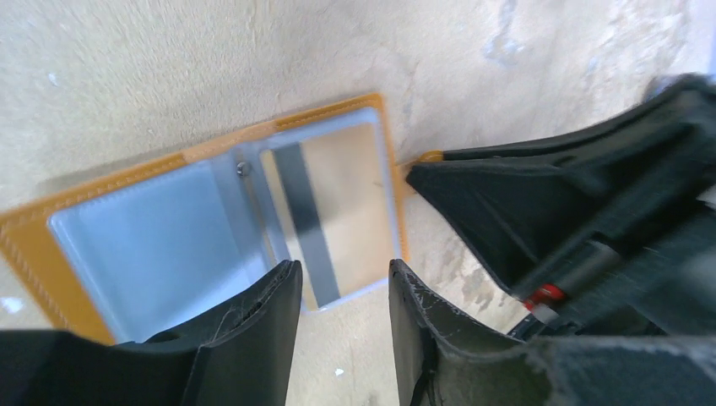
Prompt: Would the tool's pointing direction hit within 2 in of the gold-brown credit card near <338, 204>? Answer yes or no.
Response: yes

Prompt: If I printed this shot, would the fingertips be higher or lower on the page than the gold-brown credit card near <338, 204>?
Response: lower

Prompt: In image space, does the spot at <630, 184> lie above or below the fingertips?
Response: above

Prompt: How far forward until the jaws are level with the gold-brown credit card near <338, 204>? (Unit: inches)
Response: approximately 1.9 in

